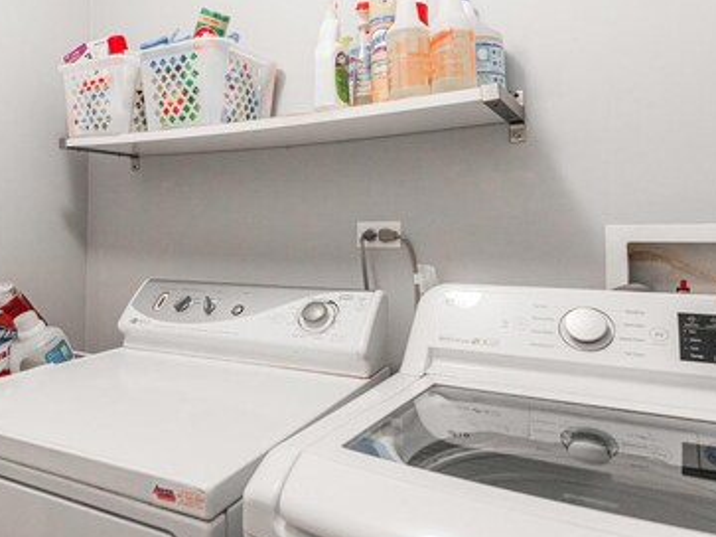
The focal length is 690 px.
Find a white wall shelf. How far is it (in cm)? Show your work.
Pixel: (324, 125)
Opposite edges: (60, 145), (521, 105)
Apparent span = sqrt((521 - 60)**2 + (145 - 105)**2) = 463 px
Physical span ~ 88.3 cm
Distance from the camera = focal length * physical span / apparent span = 690 * 88.3 / 463 = 131.6 cm
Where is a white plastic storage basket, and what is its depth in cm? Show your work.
Pixel: (206, 83)
Opposite edges: (143, 85), (273, 83)
Apparent span = sqrt((273 - 143)**2 + (85 - 83)**2) = 130 px
Physical span ~ 26.8 cm
Distance from the camera = focal length * physical span / apparent span = 690 * 26.8 / 130 = 142.2 cm
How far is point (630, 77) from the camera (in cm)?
124.3
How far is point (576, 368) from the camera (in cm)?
106.9
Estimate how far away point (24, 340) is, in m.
1.54
